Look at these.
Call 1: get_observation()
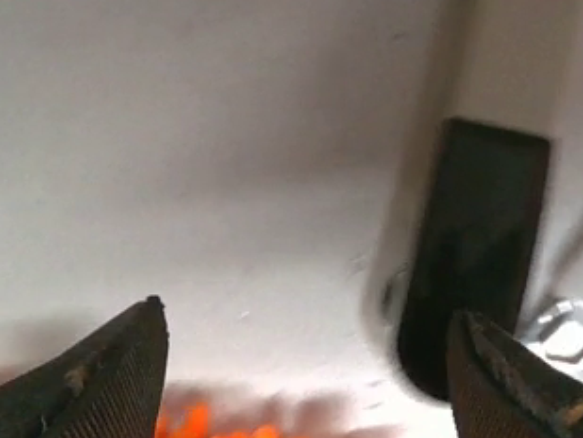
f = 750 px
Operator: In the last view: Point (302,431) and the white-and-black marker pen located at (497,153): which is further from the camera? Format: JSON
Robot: {"result": "point (302,431)"}
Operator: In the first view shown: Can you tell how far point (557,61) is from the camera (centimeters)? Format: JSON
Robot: {"result_cm": 16.8}
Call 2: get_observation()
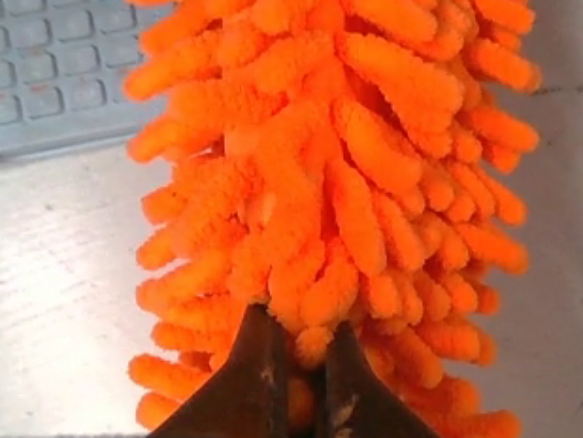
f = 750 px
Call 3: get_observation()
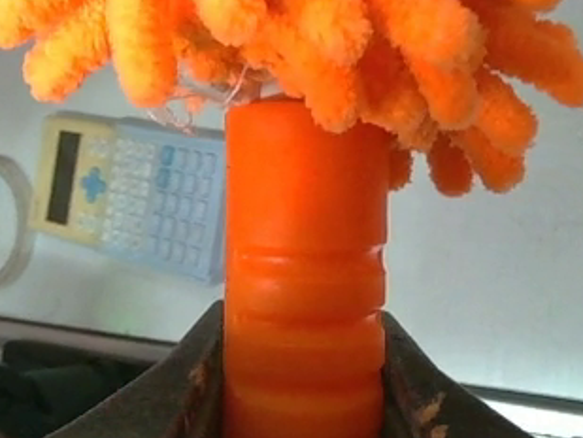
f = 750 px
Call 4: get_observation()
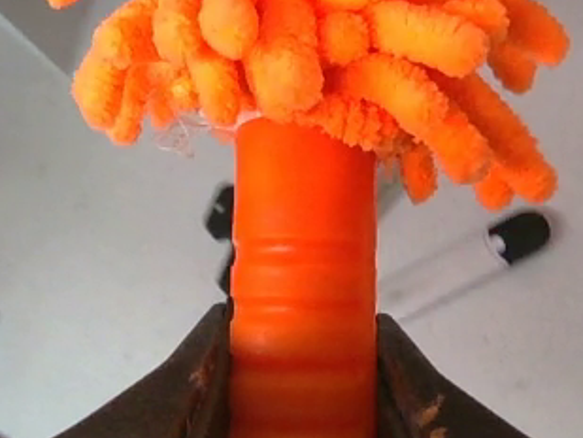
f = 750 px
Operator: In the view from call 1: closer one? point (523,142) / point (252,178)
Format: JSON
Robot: {"result": "point (523,142)"}
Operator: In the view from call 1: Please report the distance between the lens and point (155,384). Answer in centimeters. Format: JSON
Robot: {"result_cm": 14.2}
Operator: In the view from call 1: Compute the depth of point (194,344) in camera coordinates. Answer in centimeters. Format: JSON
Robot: {"result_cm": 23.1}
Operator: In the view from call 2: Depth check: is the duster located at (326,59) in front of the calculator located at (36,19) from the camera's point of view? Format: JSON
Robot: {"result": true}
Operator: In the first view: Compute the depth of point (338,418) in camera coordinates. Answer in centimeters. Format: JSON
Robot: {"result_cm": 22.8}
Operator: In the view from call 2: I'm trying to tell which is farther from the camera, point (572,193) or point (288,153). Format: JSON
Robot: {"result": "point (572,193)"}
